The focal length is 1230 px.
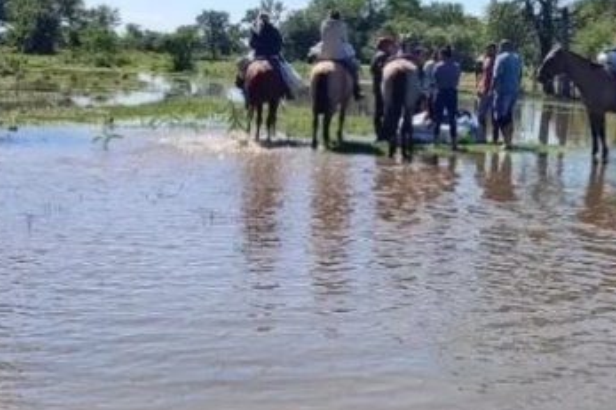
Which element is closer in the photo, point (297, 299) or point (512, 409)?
point (512, 409)

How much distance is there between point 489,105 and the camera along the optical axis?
973 inches

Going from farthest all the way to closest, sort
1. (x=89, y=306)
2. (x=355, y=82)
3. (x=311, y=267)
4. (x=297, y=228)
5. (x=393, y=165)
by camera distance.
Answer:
(x=355, y=82) > (x=393, y=165) > (x=297, y=228) > (x=311, y=267) > (x=89, y=306)

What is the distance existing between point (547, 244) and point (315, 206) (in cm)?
301

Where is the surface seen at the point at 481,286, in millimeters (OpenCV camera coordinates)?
(1365, 641, 9654)

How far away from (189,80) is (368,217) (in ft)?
149

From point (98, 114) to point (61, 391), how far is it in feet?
72.9

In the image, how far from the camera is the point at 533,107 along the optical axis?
4428 centimetres

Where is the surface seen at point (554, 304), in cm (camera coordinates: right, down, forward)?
(183, 74, 909)

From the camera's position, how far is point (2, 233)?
11.5 meters

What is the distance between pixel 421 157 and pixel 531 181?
326 cm

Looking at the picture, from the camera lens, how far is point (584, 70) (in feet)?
69.8

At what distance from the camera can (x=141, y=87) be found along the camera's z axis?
46.6 m

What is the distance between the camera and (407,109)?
66.0 ft

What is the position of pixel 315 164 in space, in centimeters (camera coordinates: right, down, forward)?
(11, -61, 1834)

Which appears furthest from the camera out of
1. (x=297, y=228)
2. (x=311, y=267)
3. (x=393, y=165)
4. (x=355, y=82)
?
(x=355, y=82)

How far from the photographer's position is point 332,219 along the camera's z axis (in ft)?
42.4

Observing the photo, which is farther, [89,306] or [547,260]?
[547,260]

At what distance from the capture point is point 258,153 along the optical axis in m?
19.8

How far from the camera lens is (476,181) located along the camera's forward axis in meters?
16.8

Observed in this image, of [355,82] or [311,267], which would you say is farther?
[355,82]

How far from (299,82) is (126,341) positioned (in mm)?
15935

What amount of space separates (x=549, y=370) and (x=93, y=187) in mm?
8796
